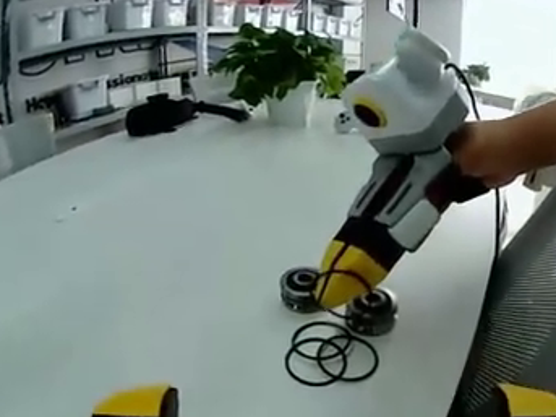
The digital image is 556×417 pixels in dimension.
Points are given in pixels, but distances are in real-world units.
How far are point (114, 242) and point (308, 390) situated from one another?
1.048 feet

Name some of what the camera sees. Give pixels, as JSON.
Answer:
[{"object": "rings", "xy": [329, 354]}]

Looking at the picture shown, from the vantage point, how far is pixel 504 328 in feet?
0.823

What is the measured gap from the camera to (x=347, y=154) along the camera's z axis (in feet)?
2.230

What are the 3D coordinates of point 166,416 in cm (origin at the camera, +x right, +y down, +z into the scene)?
(-3.7, 6.1, 8.7)

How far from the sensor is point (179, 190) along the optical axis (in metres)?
0.549

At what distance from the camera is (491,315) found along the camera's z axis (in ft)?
0.922

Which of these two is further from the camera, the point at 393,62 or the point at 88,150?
the point at 88,150

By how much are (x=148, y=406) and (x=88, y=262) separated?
33.9 cm

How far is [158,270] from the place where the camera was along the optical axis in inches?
13.66

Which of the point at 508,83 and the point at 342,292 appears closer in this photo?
the point at 342,292

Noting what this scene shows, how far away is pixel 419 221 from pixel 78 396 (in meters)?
0.279

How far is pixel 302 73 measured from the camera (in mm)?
876

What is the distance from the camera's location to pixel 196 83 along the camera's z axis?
4.556ft

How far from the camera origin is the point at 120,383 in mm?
214

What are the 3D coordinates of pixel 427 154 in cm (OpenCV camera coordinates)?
(10.2, -3.9, 21.9)

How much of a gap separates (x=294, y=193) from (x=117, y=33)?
2.130 meters

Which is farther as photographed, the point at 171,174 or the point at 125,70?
the point at 125,70
